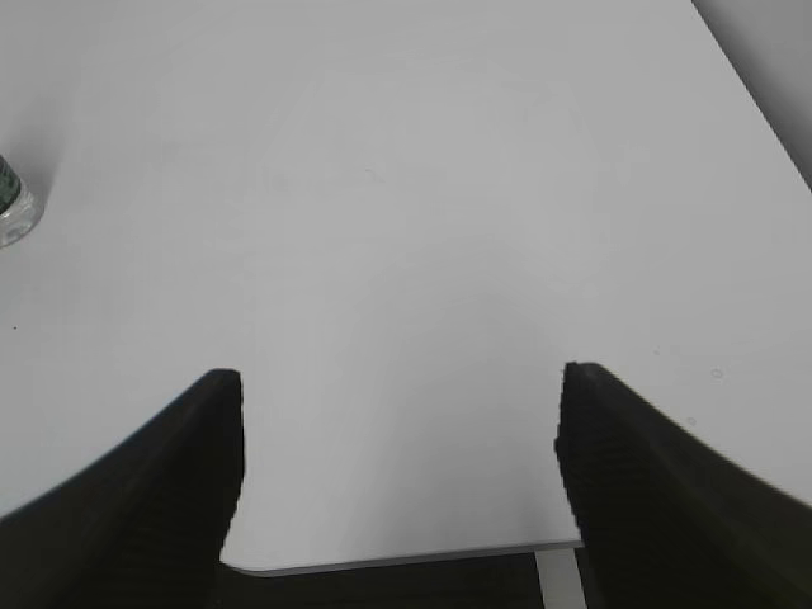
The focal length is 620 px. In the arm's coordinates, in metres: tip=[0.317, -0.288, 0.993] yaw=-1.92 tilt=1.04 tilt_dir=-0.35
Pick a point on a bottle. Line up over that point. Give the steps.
Bottle: pixel (20, 208)
Going straight down, the gripper lands at: (399, 598)
Offset right in the image ≈ -0.258 m
Offset up in the image ≈ 0.248 m
Image right, in the arm's axes = (cos(yaw), sin(yaw)) = (cos(-1.92), sin(-1.92)) = (-0.342, -0.940)
Image up, in the arm's axes = (-sin(yaw), cos(yaw)) = (0.940, -0.342)
Move = offset right · image right + offset up · image up = -0.258 · (-0.342, -0.940) + 0.248 · (0.940, -0.342) = (0.321, 0.158) m
Goal = tip + move = (0.317, -0.288) + (0.321, 0.158) = (0.638, -0.130) m
Length of the move = √(0.321² + 0.158²) = 0.358 m
Lined up before the move (within 0.02 m)? 0.358 ≥ 0.02, so no
